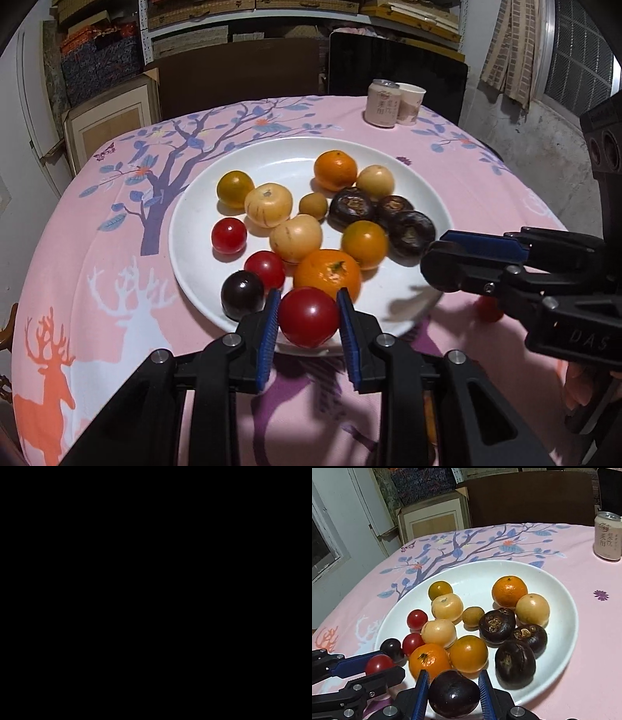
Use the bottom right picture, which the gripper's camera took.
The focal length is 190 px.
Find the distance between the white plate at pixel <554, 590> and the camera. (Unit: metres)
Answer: roughly 0.234 metres
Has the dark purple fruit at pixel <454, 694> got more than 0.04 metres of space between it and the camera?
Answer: yes
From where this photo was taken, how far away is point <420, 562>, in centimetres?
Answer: roughly 48.8 centimetres
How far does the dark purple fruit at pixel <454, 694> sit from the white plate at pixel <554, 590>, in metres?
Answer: roughly 0.195 metres
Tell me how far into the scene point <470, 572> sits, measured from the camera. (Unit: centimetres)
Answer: roughly 32.8 centimetres
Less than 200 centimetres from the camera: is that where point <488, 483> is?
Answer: yes
